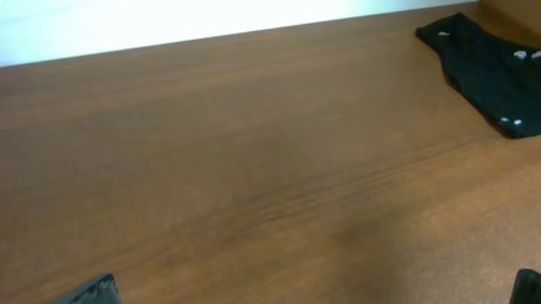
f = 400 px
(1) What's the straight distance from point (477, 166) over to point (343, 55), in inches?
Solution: Approximately 12.9in.
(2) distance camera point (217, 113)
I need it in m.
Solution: Roughly 0.605m.
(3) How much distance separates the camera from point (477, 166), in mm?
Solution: I'd estimate 565mm.
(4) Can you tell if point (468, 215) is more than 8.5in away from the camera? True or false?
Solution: True
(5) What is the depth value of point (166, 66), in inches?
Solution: Depth: 26.7in.
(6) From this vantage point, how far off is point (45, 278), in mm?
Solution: Roughly 412mm from the viewpoint.
